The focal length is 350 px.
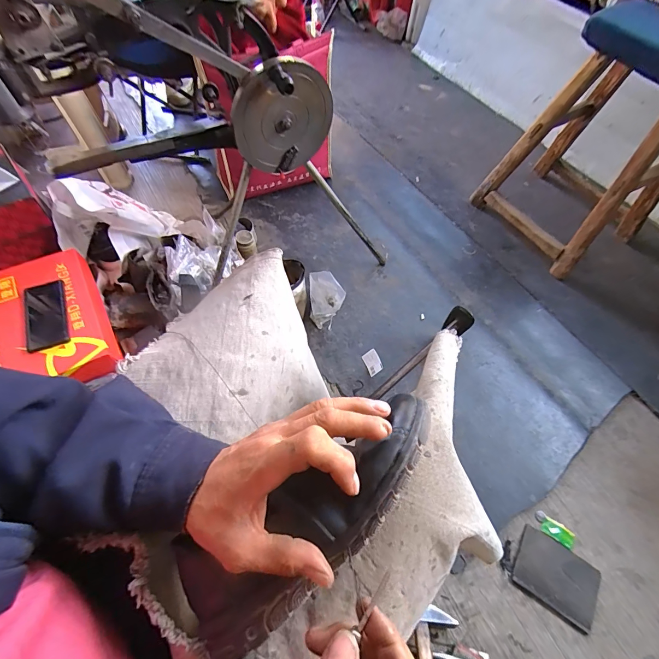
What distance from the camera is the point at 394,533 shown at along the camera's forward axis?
0.969ft

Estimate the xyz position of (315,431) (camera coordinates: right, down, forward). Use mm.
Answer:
(-9, 63, 216)

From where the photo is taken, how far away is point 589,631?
61.4 cm

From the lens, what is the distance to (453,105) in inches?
48.78

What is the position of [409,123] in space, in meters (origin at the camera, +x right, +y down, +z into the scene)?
(0.275, -0.711, 1.207)

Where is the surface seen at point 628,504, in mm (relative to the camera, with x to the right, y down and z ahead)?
(602, 352, 704)

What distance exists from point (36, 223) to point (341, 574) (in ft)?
2.794

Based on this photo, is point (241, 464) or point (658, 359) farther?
point (658, 359)

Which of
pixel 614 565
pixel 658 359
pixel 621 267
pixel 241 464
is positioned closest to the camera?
pixel 241 464

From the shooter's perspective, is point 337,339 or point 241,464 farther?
point 337,339

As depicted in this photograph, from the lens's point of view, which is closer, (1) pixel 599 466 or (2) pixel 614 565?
(2) pixel 614 565

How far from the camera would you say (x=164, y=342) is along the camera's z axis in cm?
37.4

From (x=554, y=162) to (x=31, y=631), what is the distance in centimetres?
135.4

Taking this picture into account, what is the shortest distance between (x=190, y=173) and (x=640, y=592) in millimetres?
1403

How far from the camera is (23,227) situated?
70.3cm

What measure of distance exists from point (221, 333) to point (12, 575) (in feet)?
0.742

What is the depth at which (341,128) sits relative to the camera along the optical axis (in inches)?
47.54

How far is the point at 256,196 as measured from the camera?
0.996m

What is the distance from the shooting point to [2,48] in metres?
0.354

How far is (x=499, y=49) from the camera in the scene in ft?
3.808

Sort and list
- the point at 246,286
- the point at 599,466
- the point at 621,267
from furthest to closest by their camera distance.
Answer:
1. the point at 621,267
2. the point at 599,466
3. the point at 246,286

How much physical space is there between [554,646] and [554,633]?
18mm

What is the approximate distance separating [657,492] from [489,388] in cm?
37.3
